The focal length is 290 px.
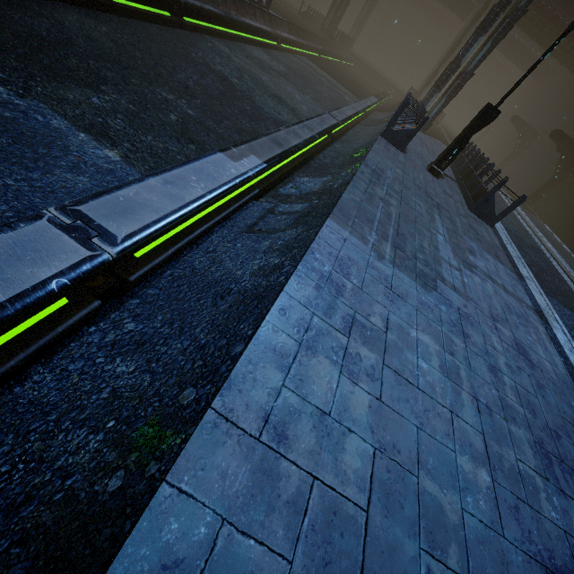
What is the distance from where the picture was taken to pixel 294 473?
173cm

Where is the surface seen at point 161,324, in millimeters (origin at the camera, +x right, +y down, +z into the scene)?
(-1229, 366, 2820)

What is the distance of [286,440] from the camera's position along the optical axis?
1828 millimetres

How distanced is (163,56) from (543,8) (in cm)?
3818

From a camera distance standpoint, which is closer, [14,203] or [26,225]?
[26,225]

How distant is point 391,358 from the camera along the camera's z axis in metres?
2.86

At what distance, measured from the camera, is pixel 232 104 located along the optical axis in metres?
8.12

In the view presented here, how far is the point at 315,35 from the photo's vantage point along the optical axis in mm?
26609

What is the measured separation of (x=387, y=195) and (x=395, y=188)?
0.90 meters

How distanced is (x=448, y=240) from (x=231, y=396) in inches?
248

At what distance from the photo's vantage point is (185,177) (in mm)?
3645

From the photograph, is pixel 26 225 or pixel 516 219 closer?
pixel 26 225

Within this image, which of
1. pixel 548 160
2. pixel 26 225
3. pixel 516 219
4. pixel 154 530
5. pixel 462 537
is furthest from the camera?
pixel 548 160

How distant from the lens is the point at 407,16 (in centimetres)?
5703

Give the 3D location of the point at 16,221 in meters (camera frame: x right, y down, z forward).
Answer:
(-2.09, -0.51, 2.22)

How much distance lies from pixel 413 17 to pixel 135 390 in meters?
81.3

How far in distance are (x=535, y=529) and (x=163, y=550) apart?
118 inches

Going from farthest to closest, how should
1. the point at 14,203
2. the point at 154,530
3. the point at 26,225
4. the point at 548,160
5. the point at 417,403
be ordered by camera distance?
the point at 548,160 → the point at 14,203 → the point at 417,403 → the point at 26,225 → the point at 154,530

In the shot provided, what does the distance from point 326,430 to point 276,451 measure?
0.43 m

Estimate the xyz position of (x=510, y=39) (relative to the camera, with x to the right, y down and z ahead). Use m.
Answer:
(29.92, -33.16, 38.38)

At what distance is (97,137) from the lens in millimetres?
4414

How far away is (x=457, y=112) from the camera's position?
206ft

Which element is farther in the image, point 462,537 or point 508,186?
point 508,186
